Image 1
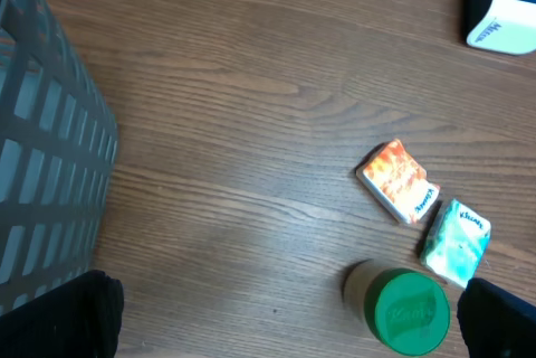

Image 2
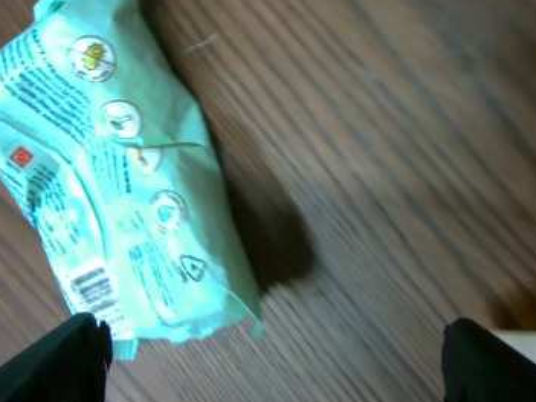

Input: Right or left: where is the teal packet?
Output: left
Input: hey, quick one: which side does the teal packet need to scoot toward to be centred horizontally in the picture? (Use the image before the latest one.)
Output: left
